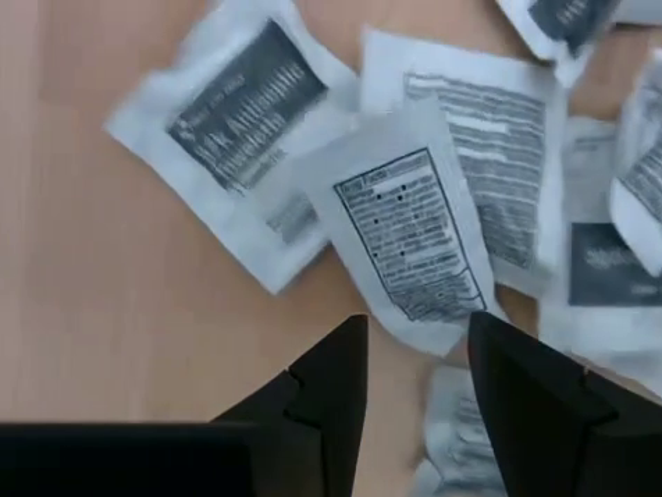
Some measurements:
1. If your gaze crosses the photo side to side and lands on the white sachet @ x=381, y=181 later than the white printed packet @ x=246, y=105, which edge is it heading toward, left or right?
right
2. After releasing the white sachet @ x=381, y=181, which way in the camera image should the wrist move to get to the white printed packet @ x=246, y=105, left or right?
left
3. Trimming the image upward from its lower edge, which of the white printed packet @ x=246, y=105 or the white sachet @ x=381, y=181 is the first to be trimmed off?
the white sachet
